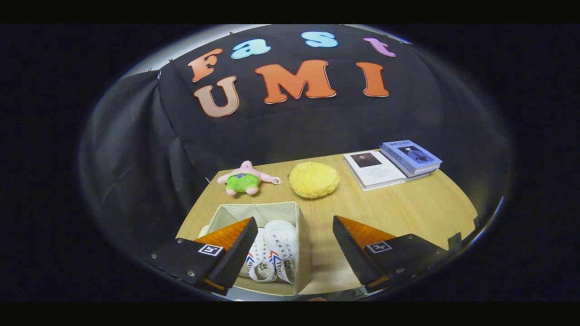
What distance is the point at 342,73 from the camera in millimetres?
435

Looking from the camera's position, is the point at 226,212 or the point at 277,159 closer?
the point at 226,212

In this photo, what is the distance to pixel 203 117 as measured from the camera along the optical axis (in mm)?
518

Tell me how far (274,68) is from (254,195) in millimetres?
515

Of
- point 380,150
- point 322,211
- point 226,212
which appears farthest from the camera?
point 380,150

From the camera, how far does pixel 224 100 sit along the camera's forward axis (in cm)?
49.0

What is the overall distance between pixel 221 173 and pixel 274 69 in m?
0.560

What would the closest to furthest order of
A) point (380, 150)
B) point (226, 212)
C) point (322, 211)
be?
point (226, 212), point (322, 211), point (380, 150)

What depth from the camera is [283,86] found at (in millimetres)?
471

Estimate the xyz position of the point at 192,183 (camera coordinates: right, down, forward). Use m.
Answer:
(-0.551, 0.148, 0.546)

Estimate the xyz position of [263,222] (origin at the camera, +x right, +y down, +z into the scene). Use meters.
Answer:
(-0.061, 0.152, 0.255)

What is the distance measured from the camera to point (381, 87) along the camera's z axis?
44.2cm

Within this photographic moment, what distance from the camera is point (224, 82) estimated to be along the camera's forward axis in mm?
442

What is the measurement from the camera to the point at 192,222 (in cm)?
30.9

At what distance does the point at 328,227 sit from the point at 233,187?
308 mm

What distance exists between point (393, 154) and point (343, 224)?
463 mm

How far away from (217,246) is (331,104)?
1.939 ft

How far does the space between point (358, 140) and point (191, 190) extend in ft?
3.143

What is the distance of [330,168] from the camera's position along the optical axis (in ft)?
1.204

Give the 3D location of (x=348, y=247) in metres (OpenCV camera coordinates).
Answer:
(0.051, 0.078, 0.080)

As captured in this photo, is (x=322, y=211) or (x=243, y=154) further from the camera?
(x=243, y=154)

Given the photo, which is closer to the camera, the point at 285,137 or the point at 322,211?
the point at 322,211

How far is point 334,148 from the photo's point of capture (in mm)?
615
